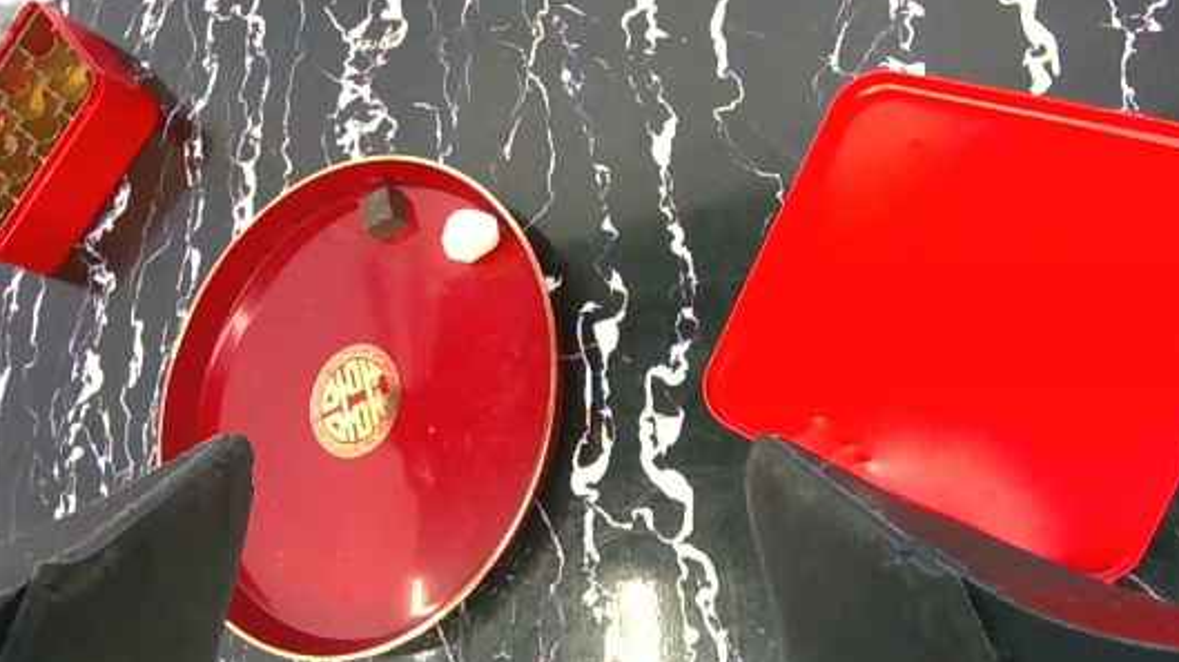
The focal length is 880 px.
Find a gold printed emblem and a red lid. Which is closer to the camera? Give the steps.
Gold printed emblem: pixel (355, 388), depth ≈ 53.8 cm
Red lid: pixel (970, 322), depth ≈ 37.4 cm
Comparison: 37.4 < 53.8
Answer: red lid
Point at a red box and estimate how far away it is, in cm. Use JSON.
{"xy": [34, 123], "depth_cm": 76.9}
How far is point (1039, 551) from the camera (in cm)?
34.2
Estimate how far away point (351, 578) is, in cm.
50.6
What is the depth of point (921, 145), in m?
0.40
